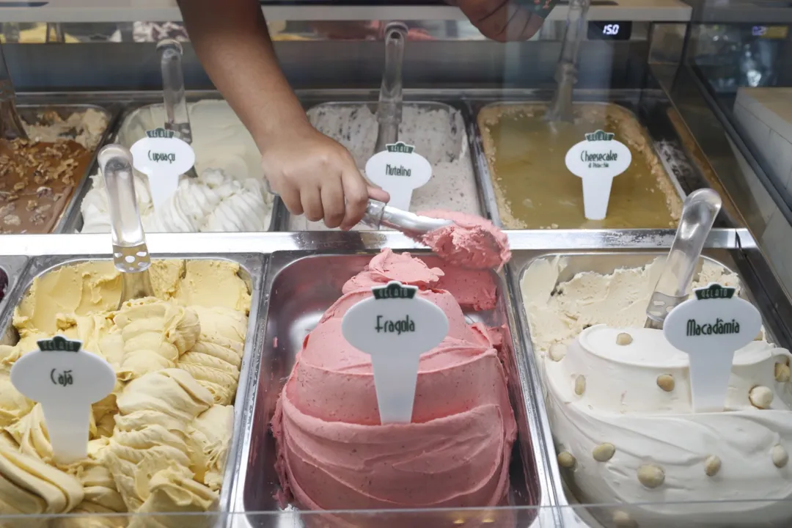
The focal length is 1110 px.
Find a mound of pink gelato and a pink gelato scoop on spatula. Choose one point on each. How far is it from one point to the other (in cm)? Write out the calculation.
Mound of pink gelato: at (402, 452), depth ≈ 72.1 cm
Pink gelato scoop on spatula: at (446, 235), depth ≈ 90.2 cm
Difference in the image plane ≈ 15.1 cm
Depth difference = 90.2 − 72.1 = 18.1 cm
Distance = √(difference in the image plane² + depth difference²) = √(15.1² + 18.1²) = 23.6 cm
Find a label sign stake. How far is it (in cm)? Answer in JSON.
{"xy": [395, 342], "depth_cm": 67.7}
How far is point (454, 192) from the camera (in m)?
1.099
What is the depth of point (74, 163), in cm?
110.5
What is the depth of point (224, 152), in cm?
114.5
